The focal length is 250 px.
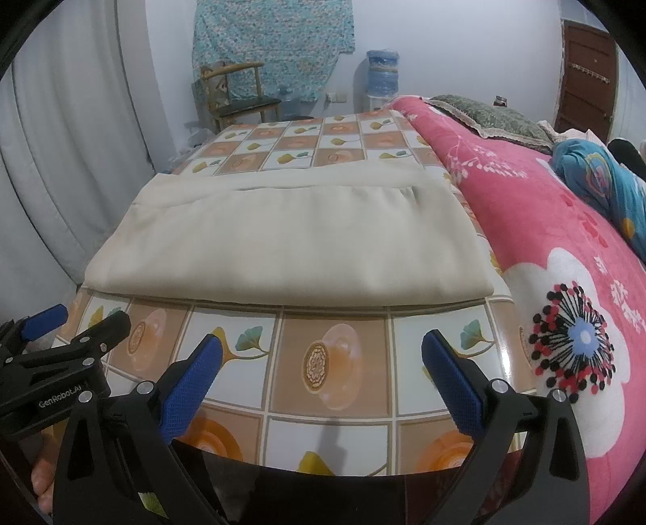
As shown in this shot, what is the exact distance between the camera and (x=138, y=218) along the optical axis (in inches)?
11.77

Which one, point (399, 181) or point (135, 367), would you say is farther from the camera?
point (399, 181)

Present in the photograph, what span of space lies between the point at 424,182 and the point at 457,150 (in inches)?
8.38

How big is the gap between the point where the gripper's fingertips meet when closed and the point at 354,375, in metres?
0.078

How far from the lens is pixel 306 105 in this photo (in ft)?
5.791

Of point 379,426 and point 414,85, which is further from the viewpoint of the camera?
point 414,85

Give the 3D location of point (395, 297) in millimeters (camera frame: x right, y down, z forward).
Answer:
(64, 25, 203)

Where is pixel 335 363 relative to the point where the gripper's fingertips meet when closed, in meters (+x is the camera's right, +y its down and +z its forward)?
(0.012, 0.042, 0.063)

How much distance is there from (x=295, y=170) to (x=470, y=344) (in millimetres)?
306

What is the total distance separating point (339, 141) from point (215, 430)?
1.840 ft

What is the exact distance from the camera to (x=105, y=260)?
0.258 meters

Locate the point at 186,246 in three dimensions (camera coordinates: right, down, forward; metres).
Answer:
(-0.142, -0.022, 0.238)

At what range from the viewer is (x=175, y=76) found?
1.236 metres

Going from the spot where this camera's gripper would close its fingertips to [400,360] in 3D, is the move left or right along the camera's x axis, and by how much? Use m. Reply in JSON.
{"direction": "right", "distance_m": 0.065}

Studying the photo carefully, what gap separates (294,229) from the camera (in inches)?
9.40

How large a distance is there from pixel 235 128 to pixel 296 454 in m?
0.787

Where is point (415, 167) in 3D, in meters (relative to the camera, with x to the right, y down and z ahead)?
(0.137, -0.142, 0.319)

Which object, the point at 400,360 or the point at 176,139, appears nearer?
the point at 400,360

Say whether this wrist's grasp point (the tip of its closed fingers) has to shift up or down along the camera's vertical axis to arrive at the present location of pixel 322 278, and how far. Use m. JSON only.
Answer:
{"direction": "up", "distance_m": 0.027}

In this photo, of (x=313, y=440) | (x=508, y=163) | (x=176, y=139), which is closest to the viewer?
(x=313, y=440)

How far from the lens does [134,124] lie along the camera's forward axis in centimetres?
120.7

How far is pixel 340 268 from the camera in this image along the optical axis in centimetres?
21.0

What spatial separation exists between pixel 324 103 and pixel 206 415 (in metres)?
2.186

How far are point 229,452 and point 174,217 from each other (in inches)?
10.86

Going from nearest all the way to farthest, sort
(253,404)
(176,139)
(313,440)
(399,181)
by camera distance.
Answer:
(313,440) < (253,404) < (399,181) < (176,139)

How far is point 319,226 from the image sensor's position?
0.787ft

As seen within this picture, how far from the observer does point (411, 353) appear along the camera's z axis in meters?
0.190
